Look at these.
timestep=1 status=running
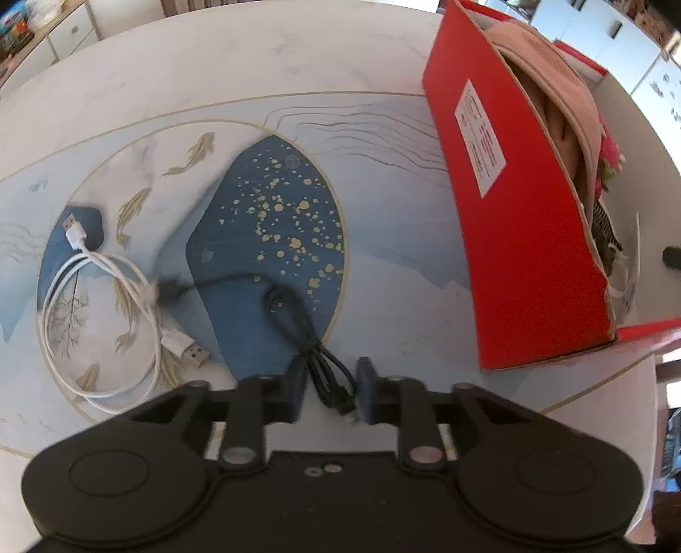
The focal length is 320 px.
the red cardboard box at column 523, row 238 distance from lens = 5.0 inches
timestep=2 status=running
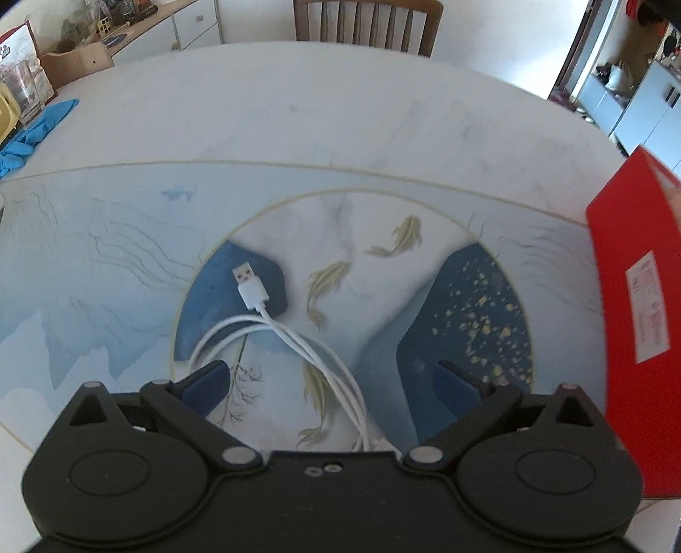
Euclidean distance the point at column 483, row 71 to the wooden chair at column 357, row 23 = 19.3 inches
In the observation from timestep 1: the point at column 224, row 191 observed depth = 7.9 inches
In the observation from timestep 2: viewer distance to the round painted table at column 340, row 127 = 10.9 inches
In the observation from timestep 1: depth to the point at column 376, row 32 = 11.7 inches
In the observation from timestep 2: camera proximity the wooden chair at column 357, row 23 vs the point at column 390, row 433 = the point at column 390, row 433
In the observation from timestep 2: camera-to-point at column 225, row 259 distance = 8.3 inches
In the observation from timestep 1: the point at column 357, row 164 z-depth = 8.5 inches
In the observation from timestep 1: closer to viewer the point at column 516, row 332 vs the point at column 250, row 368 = the point at column 516, row 332
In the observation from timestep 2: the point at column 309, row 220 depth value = 9.0 inches
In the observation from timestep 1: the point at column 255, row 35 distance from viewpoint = 11.0 inches
